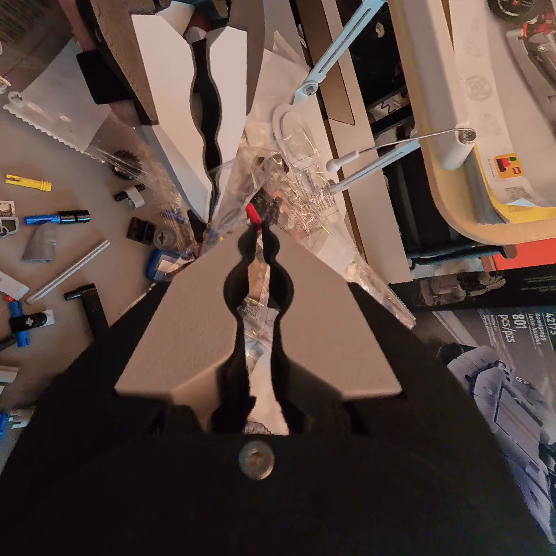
Q: Which is closer to where the photo was taken from, the spot at (145, 213) or the spot at (153, 111)?
A: the spot at (153, 111)
Q: Find the distance between the spot at (392, 274) and the camera. In mm, please.
A: approximately 516 millimetres
Q: More than 93 millimetres between the camera and the spot at (172, 269)?
A: yep
Q: Depth reading at the spot at (164, 206)? In mm, please.
A: approximately 216 millimetres
